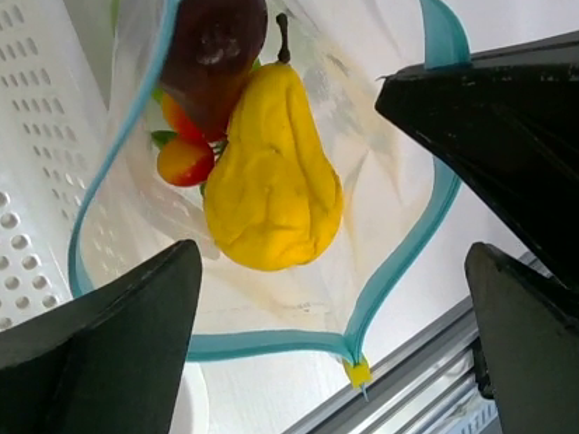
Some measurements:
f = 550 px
[request] What depth would a depth sensor at the camera report for the surface at <170, 304>? Round it.
[reply] 12 cm
[request] Of the surface at <569, 37> and the surface at <101, 153>, which one is farther from the camera?
[reply] the surface at <101, 153>
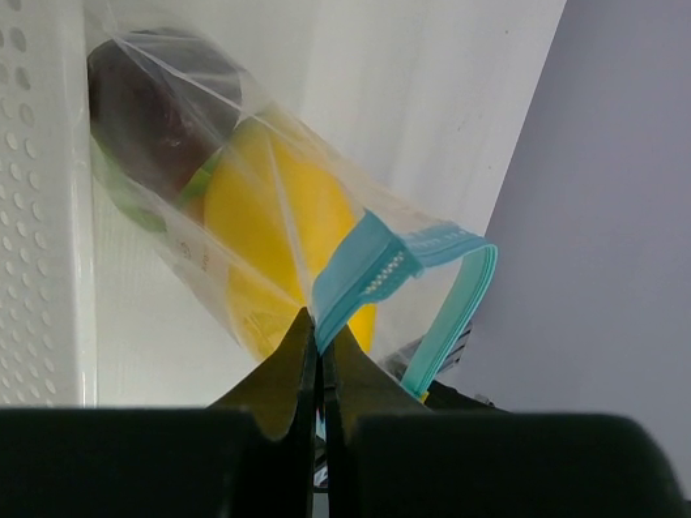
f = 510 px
[request] What depth would a depth sensor at the camera report for the surface at <476, 35>? Round it.
[reply] 49 cm
[request] Of the surface at <335, 69> and the surface at <54, 384>, which one is farther from the camera?
[reply] the surface at <335, 69>
